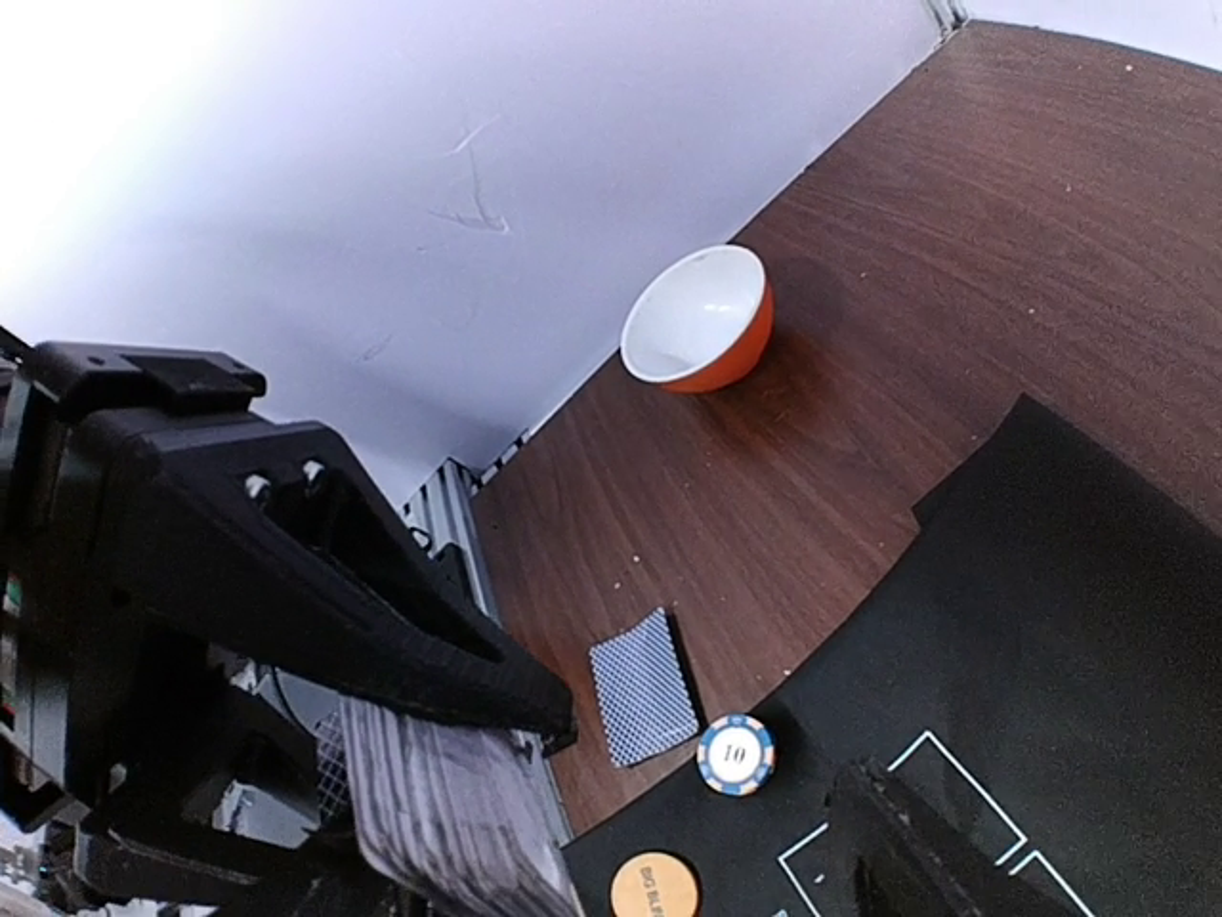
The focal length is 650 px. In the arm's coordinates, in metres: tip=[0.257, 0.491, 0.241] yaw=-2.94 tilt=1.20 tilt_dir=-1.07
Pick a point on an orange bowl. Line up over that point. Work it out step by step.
Orange bowl: pixel (697, 329)
Where the gripper would land: (630, 801)
Error right in the image ≈ -0.076 m (measured in the arm's xy plane; from this camera angle, the point appears right of the landing spot)
Error up in the image ≈ 0.350 m
Image right, in the arm's axes = (cos(yaw), sin(yaw)) = (cos(-2.94), sin(-2.94)) = (-0.980, -0.200)
Image up, in the arm's axes = (-sin(yaw), cos(yaw)) = (0.200, -0.980)
Move = error right * image right + error up * image up = -0.076 * (-0.980, -0.200) + 0.350 * (0.200, -0.980) = (0.144, -0.328) m
Target = tip + move = (0.257, 0.491) + (0.144, -0.328) = (0.401, 0.163) m
Length of the move = sqrt(0.144^2 + (-0.328)^2) = 0.358 m
Lined up before moving (within 0.02 m)? 0.358 >= 0.02, so no
